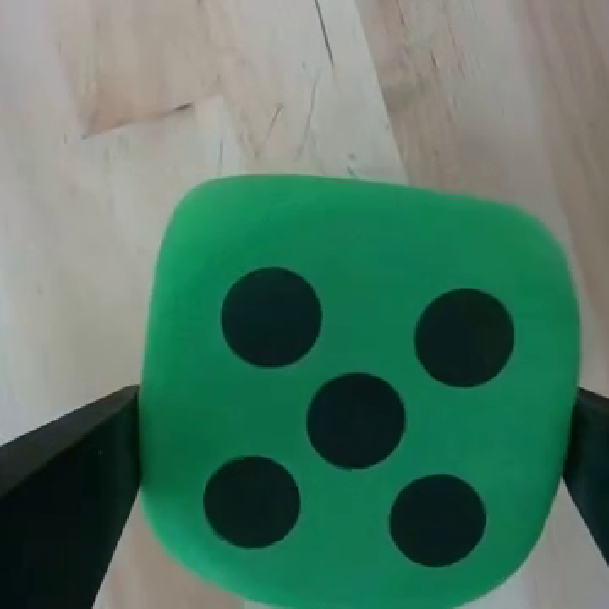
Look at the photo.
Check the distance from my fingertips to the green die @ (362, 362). The green die @ (362, 362) is located 1.9 centimeters from the end effector's fingertips.
